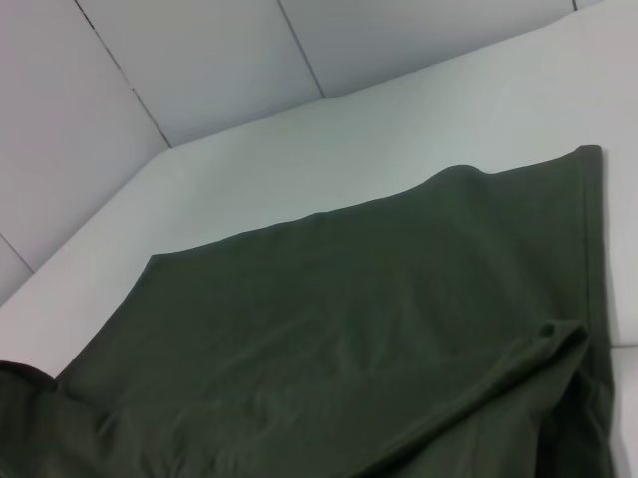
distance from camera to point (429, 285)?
45 cm
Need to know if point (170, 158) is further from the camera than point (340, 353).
yes
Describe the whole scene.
A piece of dark green cloth lies on a plain white surface, with some folds and creases towards the front. Behind it is a pale wall divided into panels by thin dark seams.
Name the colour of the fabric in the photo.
The fabric is dark green.
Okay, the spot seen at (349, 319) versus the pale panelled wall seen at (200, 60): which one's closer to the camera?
the spot seen at (349, 319)
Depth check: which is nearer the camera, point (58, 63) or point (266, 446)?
point (266, 446)
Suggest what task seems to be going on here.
Possibly folding or spreading out cloth
